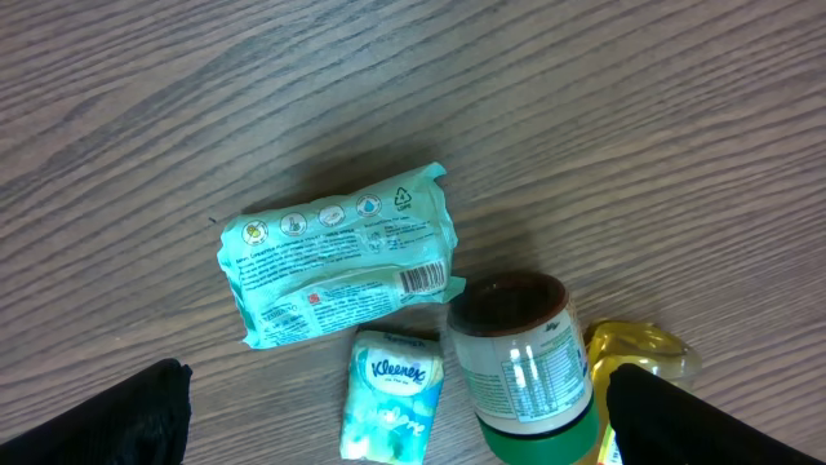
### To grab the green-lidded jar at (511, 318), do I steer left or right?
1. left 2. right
2

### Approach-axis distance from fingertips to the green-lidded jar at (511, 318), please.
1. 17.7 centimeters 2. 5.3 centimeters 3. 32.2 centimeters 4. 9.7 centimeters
4

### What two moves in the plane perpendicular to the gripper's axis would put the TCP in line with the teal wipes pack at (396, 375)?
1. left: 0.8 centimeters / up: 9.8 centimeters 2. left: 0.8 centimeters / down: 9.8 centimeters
2

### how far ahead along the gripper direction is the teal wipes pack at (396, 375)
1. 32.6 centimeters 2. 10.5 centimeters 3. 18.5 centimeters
2

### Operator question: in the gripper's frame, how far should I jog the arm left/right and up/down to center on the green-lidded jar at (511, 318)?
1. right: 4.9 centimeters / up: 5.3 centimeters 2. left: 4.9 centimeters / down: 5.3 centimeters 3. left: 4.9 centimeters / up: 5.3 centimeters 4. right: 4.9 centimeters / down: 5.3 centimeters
4

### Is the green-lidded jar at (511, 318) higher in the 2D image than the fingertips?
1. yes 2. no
1

